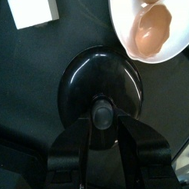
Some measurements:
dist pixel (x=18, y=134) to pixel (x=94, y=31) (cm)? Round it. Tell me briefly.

The distance from pixel (x=18, y=134) to pixel (x=94, y=31) is 18 cm.

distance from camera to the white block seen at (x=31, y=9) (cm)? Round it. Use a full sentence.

The white block seen at (x=31, y=9) lies at roughly 12 cm from the camera.

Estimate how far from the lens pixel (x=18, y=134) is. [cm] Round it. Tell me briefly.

Judging by eye, pixel (x=18, y=134) is 21 cm from the camera.

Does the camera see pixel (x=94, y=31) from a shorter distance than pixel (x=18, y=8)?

No

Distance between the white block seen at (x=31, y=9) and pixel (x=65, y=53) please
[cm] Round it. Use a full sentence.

The real-world distance between the white block seen at (x=31, y=9) and pixel (x=65, y=53) is approximately 6 cm.

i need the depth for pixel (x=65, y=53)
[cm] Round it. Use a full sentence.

Relative to the camera, pixel (x=65, y=53) sits at a depth of 18 cm.

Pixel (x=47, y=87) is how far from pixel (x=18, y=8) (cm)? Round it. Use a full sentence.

The direct distance between pixel (x=18, y=8) and pixel (x=47, y=87) works out to 9 cm.

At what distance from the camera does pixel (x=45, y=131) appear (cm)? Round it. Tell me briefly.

Pixel (x=45, y=131) has a depth from the camera of 22 cm.

